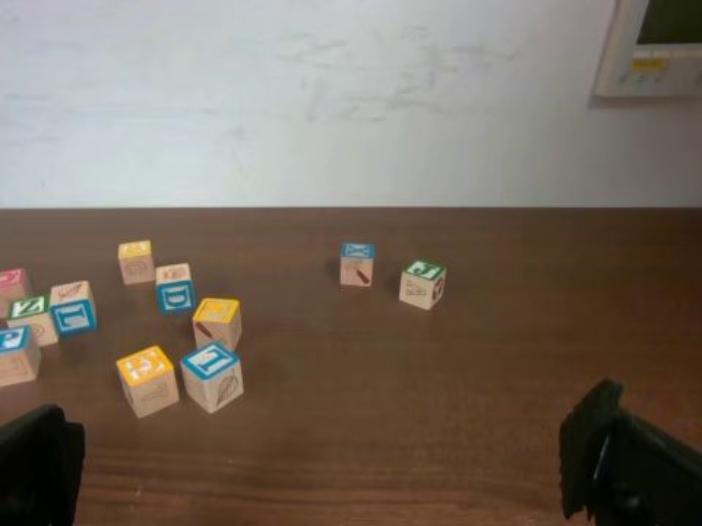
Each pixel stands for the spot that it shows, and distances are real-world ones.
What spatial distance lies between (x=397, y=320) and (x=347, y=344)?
0.183 ft

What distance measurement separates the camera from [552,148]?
62.0cm

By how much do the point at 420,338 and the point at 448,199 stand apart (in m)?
0.293

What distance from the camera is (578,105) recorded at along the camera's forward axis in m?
0.596

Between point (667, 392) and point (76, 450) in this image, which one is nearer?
point (76, 450)

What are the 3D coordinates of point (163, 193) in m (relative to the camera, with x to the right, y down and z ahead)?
(-0.252, -0.093, 0.610)

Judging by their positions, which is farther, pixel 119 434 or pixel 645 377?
pixel 645 377

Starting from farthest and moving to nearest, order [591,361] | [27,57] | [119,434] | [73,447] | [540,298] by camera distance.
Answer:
[27,57] → [540,298] → [591,361] → [119,434] → [73,447]

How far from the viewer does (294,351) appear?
38.0 cm

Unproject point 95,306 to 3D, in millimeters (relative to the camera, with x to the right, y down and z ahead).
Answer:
(-238, 40, 418)

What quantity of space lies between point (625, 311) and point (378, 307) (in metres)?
0.220

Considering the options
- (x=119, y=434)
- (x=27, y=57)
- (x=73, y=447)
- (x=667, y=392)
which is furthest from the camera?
(x=27, y=57)

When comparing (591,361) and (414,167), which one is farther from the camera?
(414,167)

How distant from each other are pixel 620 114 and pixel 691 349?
1.057ft

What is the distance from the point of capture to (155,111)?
1.827 ft

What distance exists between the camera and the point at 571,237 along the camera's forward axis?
58.3cm

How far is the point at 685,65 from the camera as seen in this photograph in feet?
1.860

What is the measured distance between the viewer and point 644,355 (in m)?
0.397

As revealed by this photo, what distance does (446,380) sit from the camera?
14.15 inches

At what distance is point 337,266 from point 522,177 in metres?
0.296

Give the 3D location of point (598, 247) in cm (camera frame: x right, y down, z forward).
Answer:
(27.6, -1.7, 56.2)

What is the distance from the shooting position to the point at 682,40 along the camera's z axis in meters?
0.553

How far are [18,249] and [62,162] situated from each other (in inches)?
5.32
